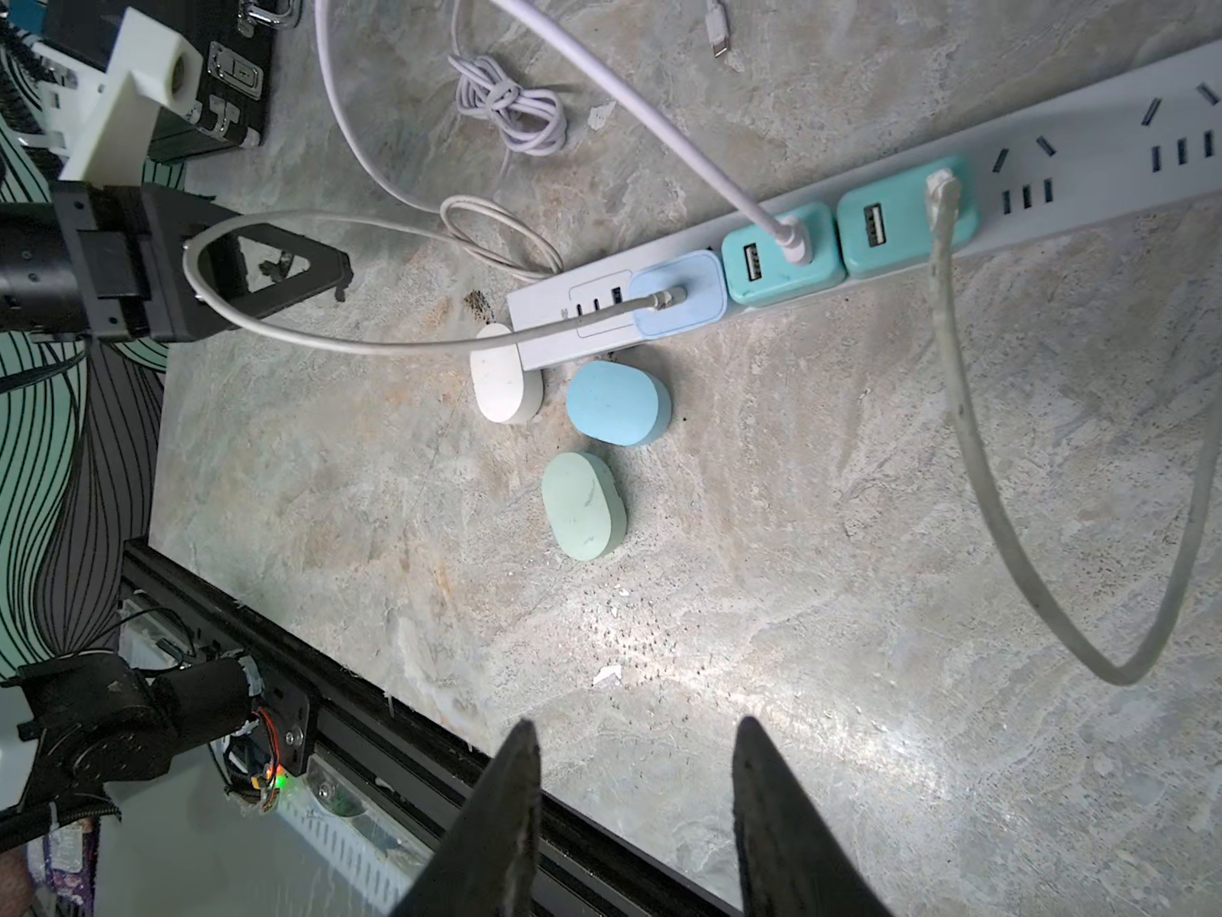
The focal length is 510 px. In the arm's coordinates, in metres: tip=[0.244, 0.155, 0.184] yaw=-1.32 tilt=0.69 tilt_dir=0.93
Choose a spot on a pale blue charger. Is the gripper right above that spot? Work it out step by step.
Pale blue charger: at (619, 403)
Where the gripper would land: (795, 584)
Gap right in the picture ≈ -0.085 m
Gap up in the picture ≈ 0.087 m
Picture right, in the arm's axes = (cos(yaw), sin(yaw)) = (cos(-1.32), sin(-1.32)) = (0.248, -0.969)
Picture up, in the arm's axes = (-sin(yaw), cos(yaw)) = (0.969, 0.248)
Move = gap right · picture right + gap up · picture up = -0.085 · (0.248, -0.969) + 0.087 · (0.969, 0.248) = (0.063, 0.104) m
New position = tip + move = (0.244, 0.155) + (0.063, 0.104) = (0.307, 0.259) m
Length of the move = √(0.063² + 0.104²) = 0.122 m
Lined up (within 0.02 m)? 0.122 ≥ 0.02, so no
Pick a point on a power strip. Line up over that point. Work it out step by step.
Power strip: at (1214, 119)
Where the gripper would land: (795, 584)
Gap right in the picture ≈ 0.143 m
Gap up in the picture ≈ 0.162 m
Picture right, in the arm's axes = (cos(yaw), sin(yaw)) = (cos(-1.32), sin(-1.32)) = (0.248, -0.969)
Picture up, in the arm's axes = (-sin(yaw), cos(yaw)) = (0.969, 0.248)
Move = gap right · picture right + gap up · picture up = 0.143 · (0.248, -0.969) + 0.162 · (0.969, 0.248) = (0.192, -0.098) m
New position = tip + move = (0.244, 0.155) + (0.192, -0.098) = (0.436, 0.057) m
Length of the move = √(0.192² + (-0.098)²) = 0.216 m
Lined up to begin with (within 0.02 m)? 0.216 ≥ 0.02, so no
